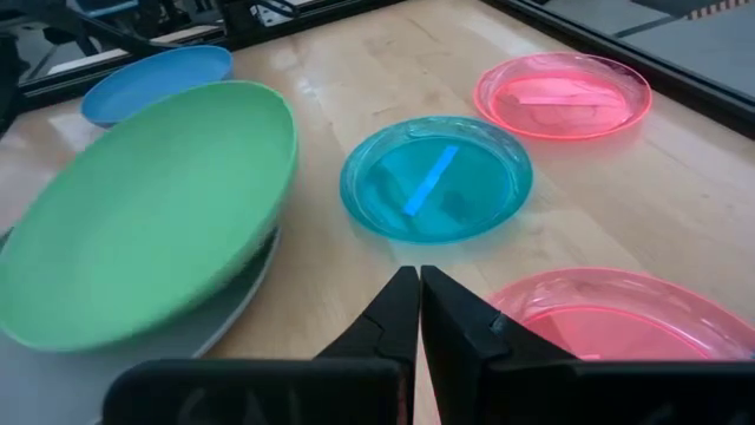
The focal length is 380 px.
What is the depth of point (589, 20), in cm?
249.7
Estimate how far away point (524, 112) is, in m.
0.375
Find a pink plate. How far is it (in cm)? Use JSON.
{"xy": [564, 96], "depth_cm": 38.5}
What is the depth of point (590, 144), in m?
0.329
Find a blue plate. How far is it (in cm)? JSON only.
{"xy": [437, 175], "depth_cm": 33.1}
